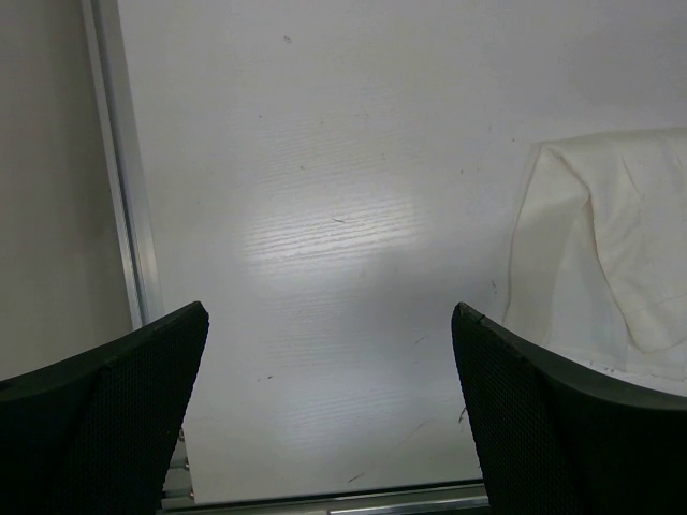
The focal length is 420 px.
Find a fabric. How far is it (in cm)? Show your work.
Position in the image: (599, 263)
Edges: (595, 135), (595, 361)
Apparent span = 361 - 135 = 226 px
Real span ~ 18.9 cm
Distance from the camera = focal length * real span / apparent span = 420 * 18.9 / 226 = 35.1 cm
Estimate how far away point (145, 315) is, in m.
0.405
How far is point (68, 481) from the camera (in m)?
0.075
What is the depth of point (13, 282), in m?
0.415
